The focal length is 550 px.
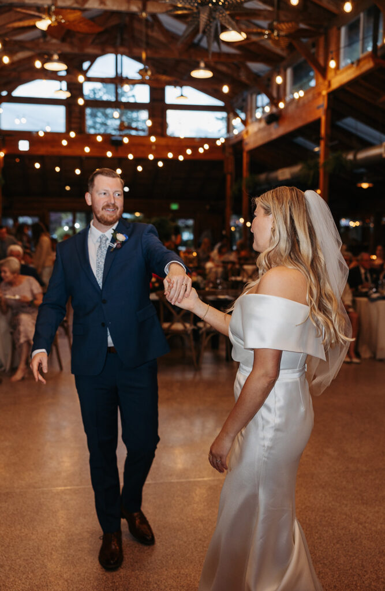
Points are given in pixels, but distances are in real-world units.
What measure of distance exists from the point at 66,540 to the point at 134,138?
15.7m

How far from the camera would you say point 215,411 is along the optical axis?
4.86 m

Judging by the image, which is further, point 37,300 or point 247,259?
point 247,259

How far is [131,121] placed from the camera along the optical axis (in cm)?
1823

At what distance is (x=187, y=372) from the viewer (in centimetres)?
645

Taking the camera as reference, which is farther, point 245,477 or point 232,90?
point 232,90

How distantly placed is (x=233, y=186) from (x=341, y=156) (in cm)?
699

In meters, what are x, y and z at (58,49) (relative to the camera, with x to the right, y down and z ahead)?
(-3.12, -5.71, 12.84)

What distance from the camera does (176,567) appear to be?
248 centimetres

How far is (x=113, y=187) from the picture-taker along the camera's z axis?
96.3 inches

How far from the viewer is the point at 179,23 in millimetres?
15109

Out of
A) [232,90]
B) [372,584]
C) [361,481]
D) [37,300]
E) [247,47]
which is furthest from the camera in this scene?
[232,90]

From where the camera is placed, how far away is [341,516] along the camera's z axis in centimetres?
296

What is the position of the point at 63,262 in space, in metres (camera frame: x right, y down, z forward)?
(-0.58, -0.15, 2.50)

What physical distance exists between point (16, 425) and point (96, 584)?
91.9 inches

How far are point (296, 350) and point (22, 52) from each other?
9.53 m

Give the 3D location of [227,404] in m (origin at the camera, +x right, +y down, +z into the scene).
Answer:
(0.32, 1.01, 5.12)

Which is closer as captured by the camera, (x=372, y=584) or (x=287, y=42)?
(x=372, y=584)

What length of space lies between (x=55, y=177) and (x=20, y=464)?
1717 centimetres

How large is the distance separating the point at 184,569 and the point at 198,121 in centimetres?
1740

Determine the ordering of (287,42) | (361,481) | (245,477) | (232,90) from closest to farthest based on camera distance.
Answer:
1. (245,477)
2. (361,481)
3. (287,42)
4. (232,90)

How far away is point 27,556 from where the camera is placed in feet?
8.43

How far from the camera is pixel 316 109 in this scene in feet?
38.7
